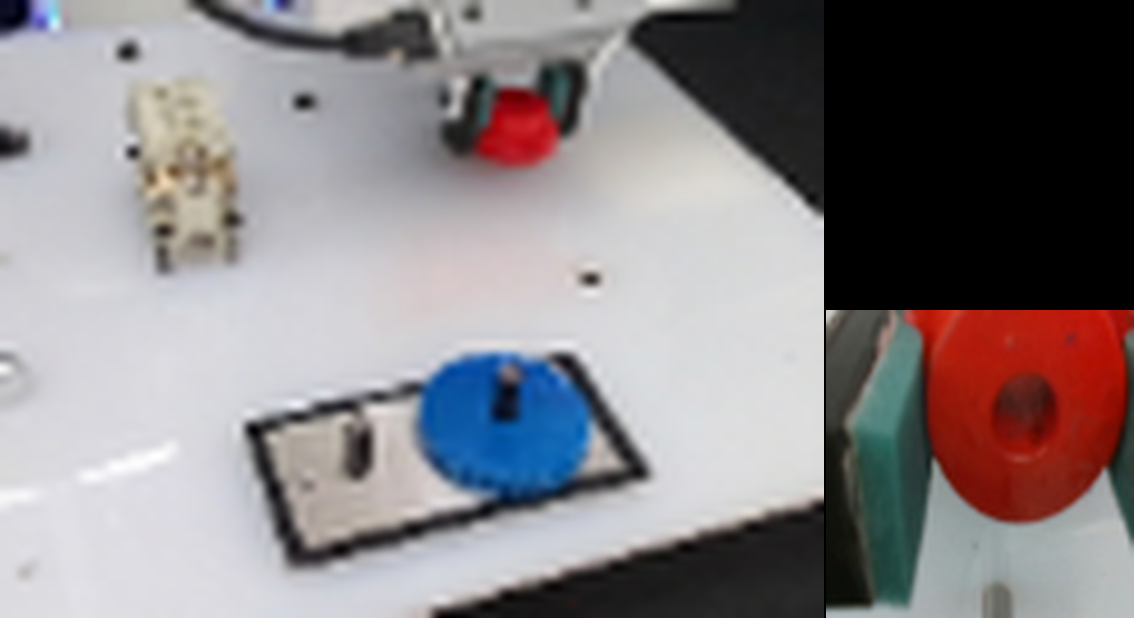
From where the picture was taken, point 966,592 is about thirty-two centimetres away.
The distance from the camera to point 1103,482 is twenty-eight centimetres.
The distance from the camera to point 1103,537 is thirty centimetres.
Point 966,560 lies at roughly thirty centimetres from the camera.
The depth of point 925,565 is thirty-one centimetres.
